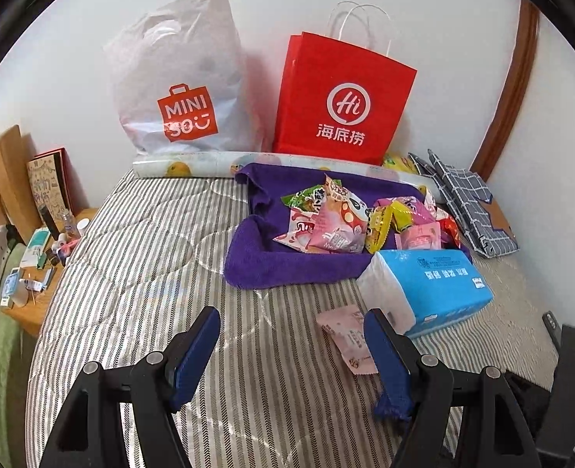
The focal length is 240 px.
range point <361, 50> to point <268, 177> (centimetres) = 29
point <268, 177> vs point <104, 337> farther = point <268, 177>
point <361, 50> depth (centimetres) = 31
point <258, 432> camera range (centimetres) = 13
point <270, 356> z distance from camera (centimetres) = 18
